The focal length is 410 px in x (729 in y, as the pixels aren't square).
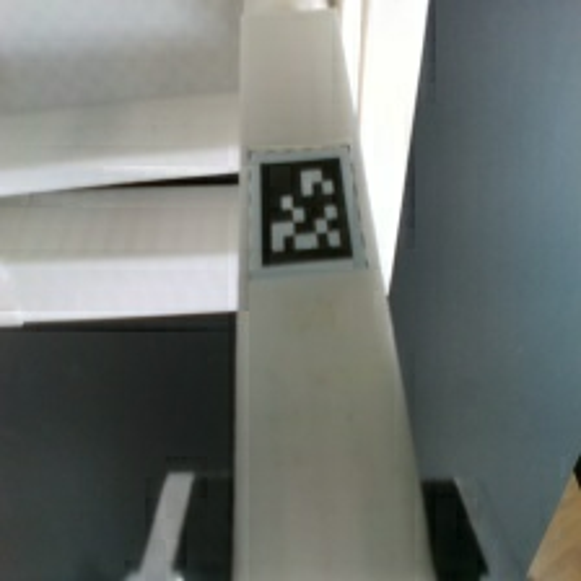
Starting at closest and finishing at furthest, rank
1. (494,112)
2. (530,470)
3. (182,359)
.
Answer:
(494,112) → (182,359) → (530,470)

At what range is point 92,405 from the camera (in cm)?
26.0

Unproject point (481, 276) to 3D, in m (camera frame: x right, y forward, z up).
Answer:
(0.105, 0.233, 0.003)

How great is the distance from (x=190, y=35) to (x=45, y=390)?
0.167 metres

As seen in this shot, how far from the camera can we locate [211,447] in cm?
28.4

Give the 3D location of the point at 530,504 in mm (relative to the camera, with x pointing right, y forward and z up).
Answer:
(192, 335, -100)

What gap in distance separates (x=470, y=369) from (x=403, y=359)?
0.150 ft

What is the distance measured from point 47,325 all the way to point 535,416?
0.315m

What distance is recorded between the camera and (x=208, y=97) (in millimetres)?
178

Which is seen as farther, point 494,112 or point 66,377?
point 66,377

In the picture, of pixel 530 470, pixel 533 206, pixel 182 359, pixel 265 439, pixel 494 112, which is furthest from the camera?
pixel 530 470

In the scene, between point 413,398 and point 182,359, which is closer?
point 182,359

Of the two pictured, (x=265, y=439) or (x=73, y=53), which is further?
(x=73, y=53)

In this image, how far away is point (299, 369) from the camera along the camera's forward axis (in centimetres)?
7.6

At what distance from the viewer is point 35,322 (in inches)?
9.04

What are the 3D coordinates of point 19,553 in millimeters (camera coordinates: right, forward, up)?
(-221, 328, -121)

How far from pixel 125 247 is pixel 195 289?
0.032 metres

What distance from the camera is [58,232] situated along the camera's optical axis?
0.181m

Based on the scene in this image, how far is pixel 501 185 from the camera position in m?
0.209

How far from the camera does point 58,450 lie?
27.6 centimetres

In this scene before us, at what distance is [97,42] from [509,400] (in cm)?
27.2

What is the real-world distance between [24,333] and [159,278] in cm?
10.4

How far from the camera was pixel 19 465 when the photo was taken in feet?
0.921
